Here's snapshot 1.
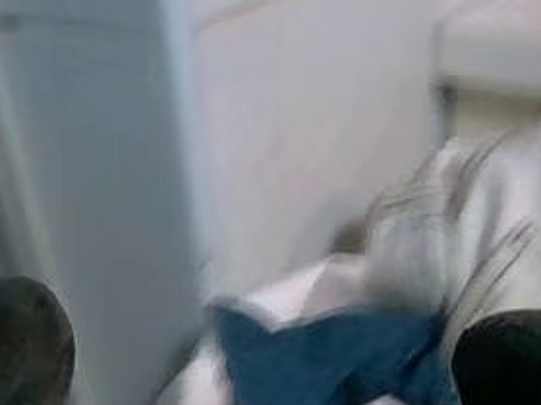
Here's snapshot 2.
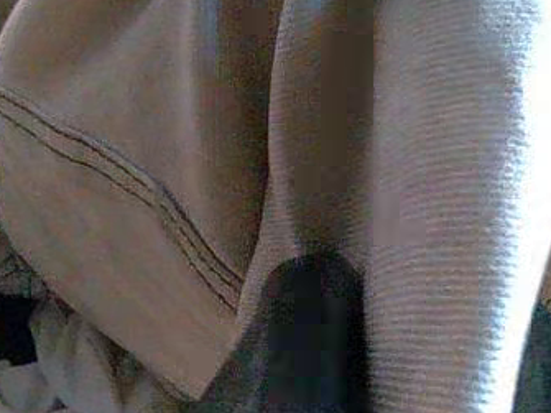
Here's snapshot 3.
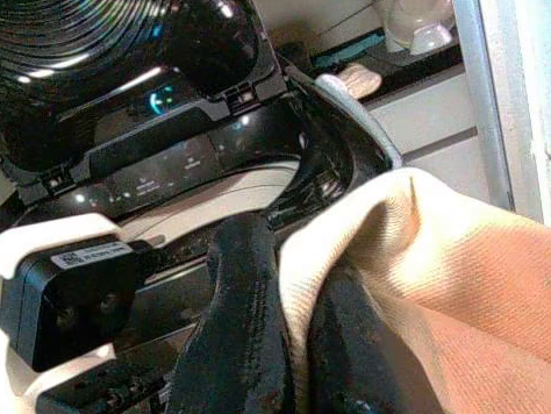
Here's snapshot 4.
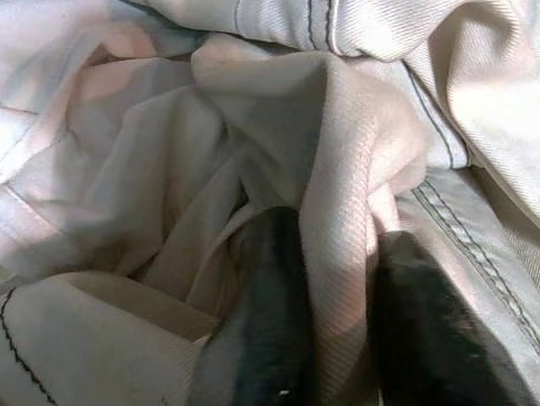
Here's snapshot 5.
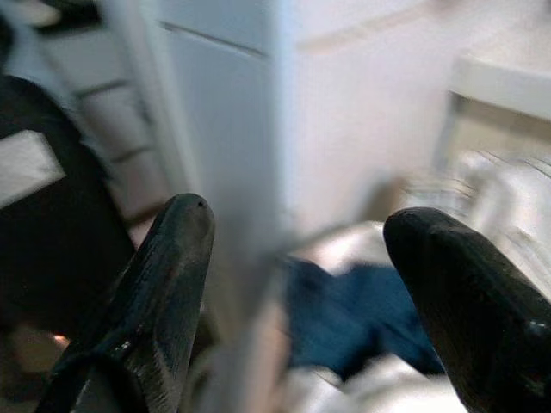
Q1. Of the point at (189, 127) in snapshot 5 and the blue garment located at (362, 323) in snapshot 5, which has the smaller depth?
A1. the blue garment located at (362, 323) in snapshot 5

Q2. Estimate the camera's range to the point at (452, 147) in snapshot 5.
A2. about 34.6 cm

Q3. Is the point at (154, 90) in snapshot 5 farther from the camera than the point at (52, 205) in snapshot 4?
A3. yep

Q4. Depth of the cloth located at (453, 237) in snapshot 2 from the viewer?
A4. about 6.3 cm

